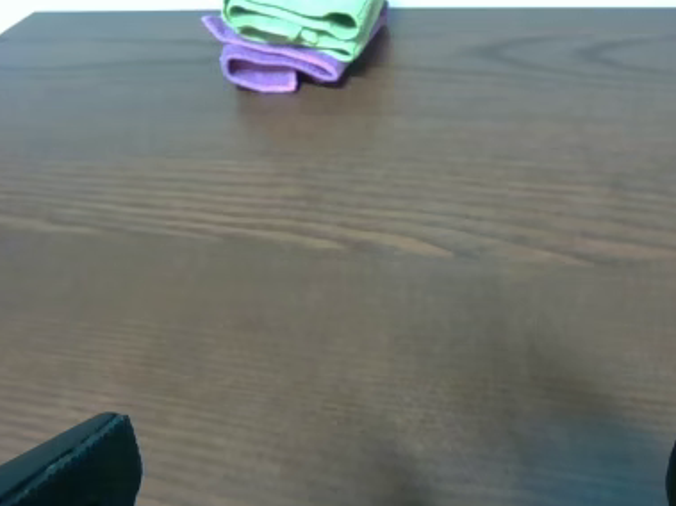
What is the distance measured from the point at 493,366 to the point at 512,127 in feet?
0.67

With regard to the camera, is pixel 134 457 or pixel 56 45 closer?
pixel 134 457

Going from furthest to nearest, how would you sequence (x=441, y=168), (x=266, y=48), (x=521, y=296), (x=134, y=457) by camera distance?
(x=266, y=48) > (x=441, y=168) > (x=521, y=296) > (x=134, y=457)

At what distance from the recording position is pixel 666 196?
328mm

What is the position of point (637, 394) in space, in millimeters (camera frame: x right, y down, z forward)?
(132, 63, 243)

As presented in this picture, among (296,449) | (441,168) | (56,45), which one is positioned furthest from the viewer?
(56,45)

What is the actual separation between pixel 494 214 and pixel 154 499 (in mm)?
229

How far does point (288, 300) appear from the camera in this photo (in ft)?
1.03

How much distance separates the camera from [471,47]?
0.50 meters

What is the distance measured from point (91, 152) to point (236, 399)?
0.27 meters

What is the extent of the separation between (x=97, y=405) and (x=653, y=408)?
0.829ft

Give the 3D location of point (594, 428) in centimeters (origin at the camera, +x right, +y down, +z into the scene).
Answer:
(10.9, 7.4, 23.6)

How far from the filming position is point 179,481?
0.824ft

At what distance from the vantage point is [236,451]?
0.26 metres

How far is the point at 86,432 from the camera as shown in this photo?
0.09 m

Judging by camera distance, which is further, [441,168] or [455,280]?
[441,168]

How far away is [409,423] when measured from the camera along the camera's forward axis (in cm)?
25.2

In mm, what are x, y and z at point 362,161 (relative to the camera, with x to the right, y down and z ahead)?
(18, -63, 398)

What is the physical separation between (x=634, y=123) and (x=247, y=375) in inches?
12.20

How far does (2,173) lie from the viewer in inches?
17.66

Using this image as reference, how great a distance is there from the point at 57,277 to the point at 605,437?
1.006 ft

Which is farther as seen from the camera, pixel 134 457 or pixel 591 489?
pixel 591 489

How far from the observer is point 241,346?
0.976ft
